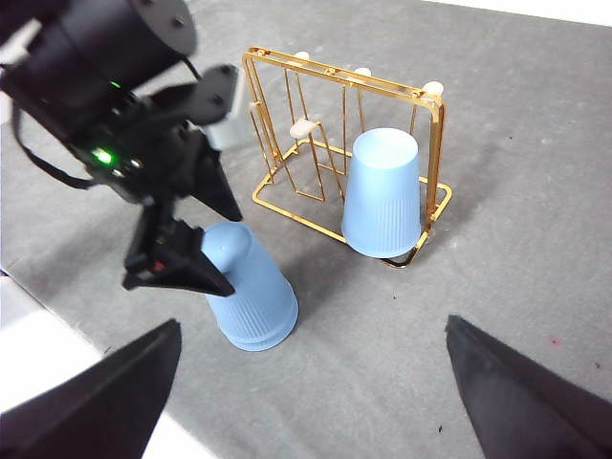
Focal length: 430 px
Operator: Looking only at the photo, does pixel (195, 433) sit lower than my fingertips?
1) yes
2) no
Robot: 1
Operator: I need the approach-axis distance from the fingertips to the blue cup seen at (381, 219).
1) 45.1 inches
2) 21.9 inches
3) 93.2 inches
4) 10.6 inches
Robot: 4
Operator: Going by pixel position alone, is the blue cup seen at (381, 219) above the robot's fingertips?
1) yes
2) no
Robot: 1
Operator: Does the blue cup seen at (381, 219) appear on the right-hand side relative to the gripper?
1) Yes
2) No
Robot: 1
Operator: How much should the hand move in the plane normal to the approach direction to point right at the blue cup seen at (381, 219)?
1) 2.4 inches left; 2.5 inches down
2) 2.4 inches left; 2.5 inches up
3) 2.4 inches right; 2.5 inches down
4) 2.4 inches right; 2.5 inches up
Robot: 3
